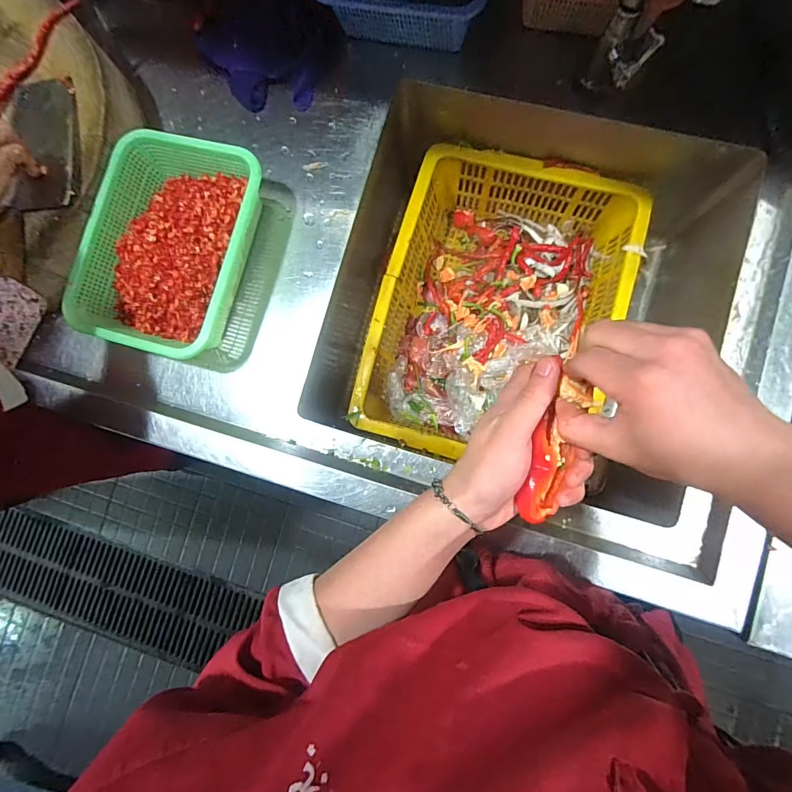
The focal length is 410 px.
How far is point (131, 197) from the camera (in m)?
0.496
